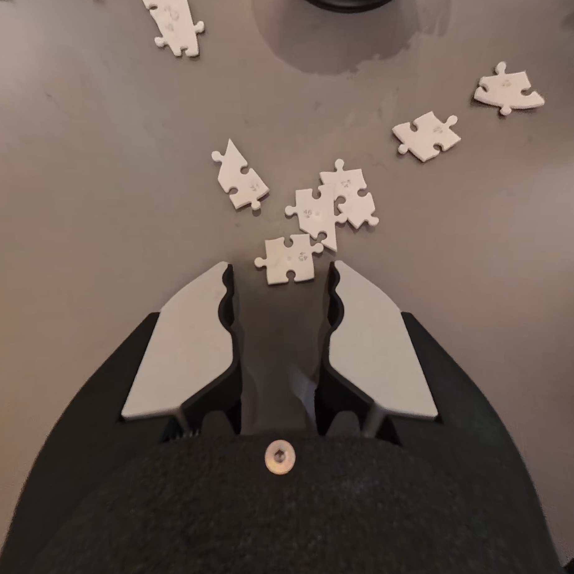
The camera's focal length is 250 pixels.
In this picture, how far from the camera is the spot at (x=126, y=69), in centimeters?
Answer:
16.3 cm
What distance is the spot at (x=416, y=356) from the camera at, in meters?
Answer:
0.075 m
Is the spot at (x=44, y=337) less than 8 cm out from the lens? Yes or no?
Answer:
no
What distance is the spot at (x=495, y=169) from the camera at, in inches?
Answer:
6.0 in
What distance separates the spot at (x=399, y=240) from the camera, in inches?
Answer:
5.8 in
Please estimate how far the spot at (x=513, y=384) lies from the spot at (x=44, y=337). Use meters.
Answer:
0.263 m
